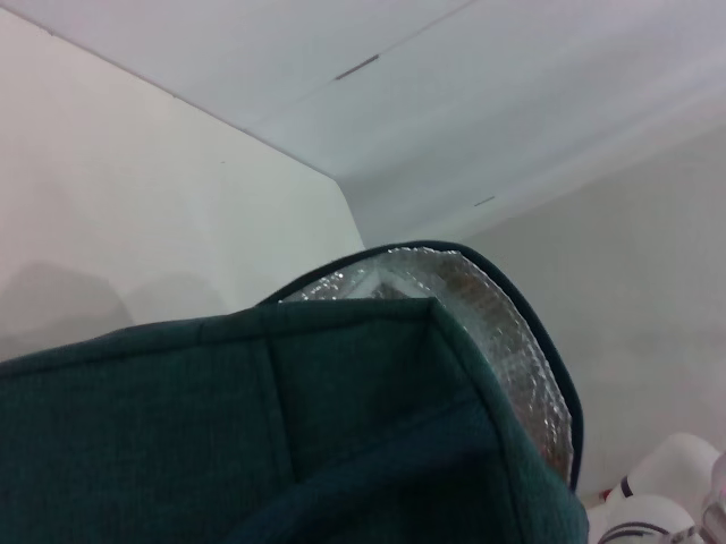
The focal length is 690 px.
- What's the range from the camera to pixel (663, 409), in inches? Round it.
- ~52 in.
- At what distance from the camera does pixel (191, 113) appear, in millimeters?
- ~558 mm.
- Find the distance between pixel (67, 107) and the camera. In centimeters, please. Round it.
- ~41 cm.
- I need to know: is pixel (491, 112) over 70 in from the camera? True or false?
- False.
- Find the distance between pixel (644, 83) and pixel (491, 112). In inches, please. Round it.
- ~9 in.
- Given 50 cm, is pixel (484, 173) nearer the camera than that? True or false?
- False.
